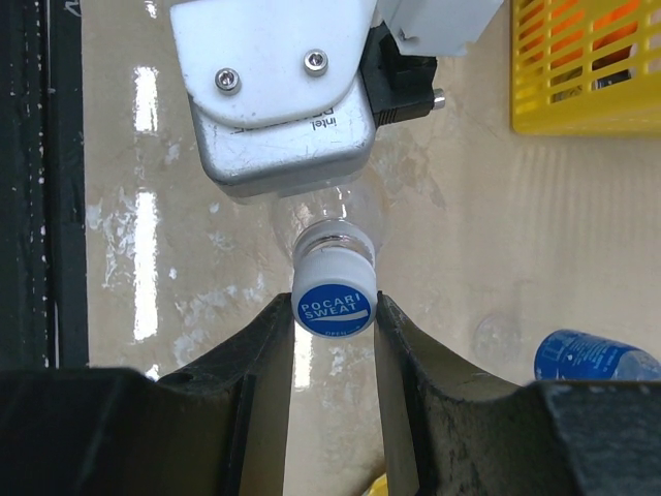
How far do you reckon the spot at <342, 89> is from the spot at <188, 79>? In mm, please. Reply in plain English. Looks like 34 mm.
What's the depth to the spot at <553, 114>? In mm, please. Reply in plain English. Looks like 362 mm.
Are the camera and the spot at <188, 79> separated by more than 190 mm? Write 1 for yes and 0 for no. 0
Guess how far the spot at <530, 18> is from the lens. In mm, please. Reply in plain English. Around 389 mm.
What distance is the spot at <175, 464> from the camera at? In mm, please. Reply in plain English. It's roughly 48 mm from the lens.
please estimate depth for the spot at <72, 328>
In mm, please. Reply in plain English. It's roughly 351 mm from the lens.
